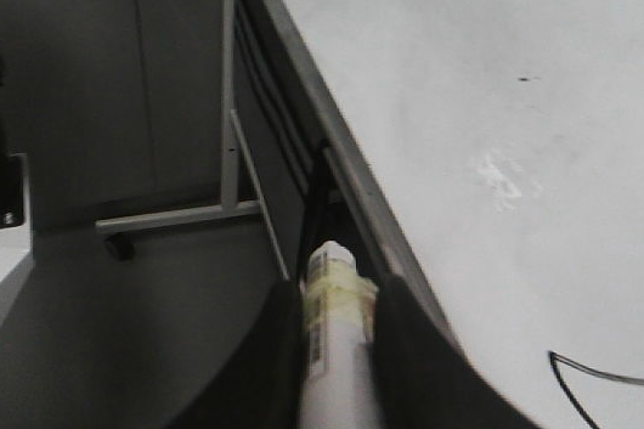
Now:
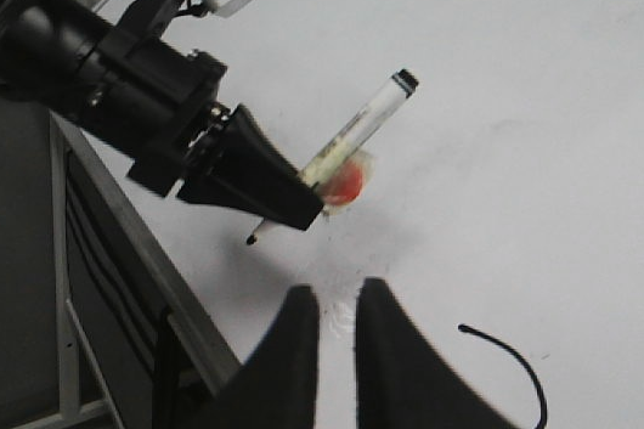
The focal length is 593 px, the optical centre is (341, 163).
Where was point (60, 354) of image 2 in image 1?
[223, 155]
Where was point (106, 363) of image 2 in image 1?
[262, 175]
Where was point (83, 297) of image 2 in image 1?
[246, 110]
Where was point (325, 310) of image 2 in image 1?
[492, 186]
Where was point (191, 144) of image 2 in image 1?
moved
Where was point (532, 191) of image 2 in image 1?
out of view
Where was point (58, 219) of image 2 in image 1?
[228, 33]
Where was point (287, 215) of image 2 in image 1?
moved
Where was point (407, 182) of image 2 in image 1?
[619, 57]
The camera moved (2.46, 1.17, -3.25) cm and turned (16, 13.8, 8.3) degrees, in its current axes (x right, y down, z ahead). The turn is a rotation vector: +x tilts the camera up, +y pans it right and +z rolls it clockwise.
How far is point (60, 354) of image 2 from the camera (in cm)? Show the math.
In image 1: (223, 155)
Lens distortion: small
Without the rotation = (223, 155) rotated by (-16, -13.8, -8.3) degrees = (68, 362)
Shift in x = 68 - 60 = 8 px, too small to triangulate
Depth ≈ 117.2 cm
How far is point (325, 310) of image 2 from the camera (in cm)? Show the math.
In image 1: (492, 186)
Lens distortion: small
Without the rotation = (492, 186) rotated by (-16, -13.8, -8.3) degrees = (363, 342)
Shift in x = 363 - 325 = 38 px
Pixels from centre = 363 - 341 = 22 px
Depth = (focal length * move right - pixels from centre * move ahead) / shift = (593 * 2.46 - 22 * (-3.25)) / 38 = (1458.78 - (-71.5)) / 38 = 1530.28 / 38 = 40.3 cm
